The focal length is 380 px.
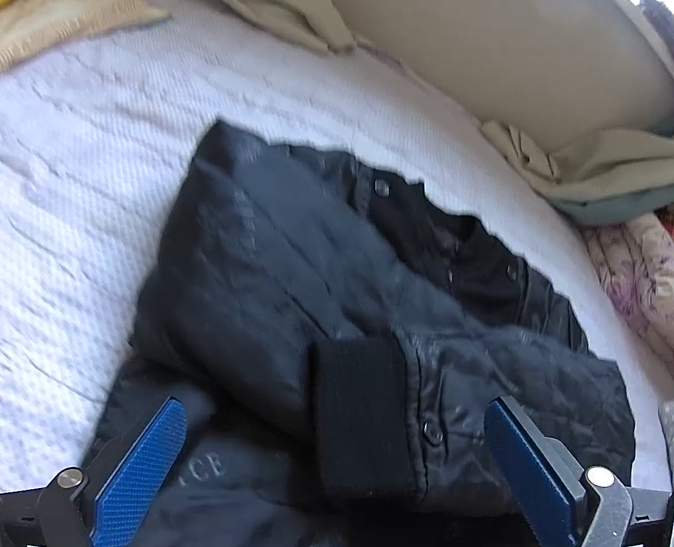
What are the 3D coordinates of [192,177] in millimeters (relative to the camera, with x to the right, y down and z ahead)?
(-91, -62, 221)

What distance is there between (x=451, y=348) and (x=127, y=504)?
8.29 inches

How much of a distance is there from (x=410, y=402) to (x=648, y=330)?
2.703ft

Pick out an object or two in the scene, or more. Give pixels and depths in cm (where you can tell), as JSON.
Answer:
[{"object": "black jacket", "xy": [344, 307], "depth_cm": 23.9}, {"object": "white bedspread", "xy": [10, 246]}]

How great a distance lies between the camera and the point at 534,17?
0.623 metres

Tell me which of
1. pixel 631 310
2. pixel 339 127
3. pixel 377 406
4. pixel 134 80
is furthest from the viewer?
pixel 631 310

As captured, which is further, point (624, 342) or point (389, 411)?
point (624, 342)

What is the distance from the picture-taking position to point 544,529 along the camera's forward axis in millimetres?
64

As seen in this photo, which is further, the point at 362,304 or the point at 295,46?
the point at 295,46

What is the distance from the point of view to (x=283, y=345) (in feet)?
0.635

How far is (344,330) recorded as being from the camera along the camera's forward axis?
231 mm

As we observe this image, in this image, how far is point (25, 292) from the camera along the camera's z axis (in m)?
0.177

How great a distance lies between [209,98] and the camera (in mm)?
377

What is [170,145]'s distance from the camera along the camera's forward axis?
317mm

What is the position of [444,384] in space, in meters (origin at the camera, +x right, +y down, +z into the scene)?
(0.067, 0.068, 0.219)

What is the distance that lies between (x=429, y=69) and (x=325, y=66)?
0.352m

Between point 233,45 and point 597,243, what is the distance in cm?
87.1

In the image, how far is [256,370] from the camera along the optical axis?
0.180m
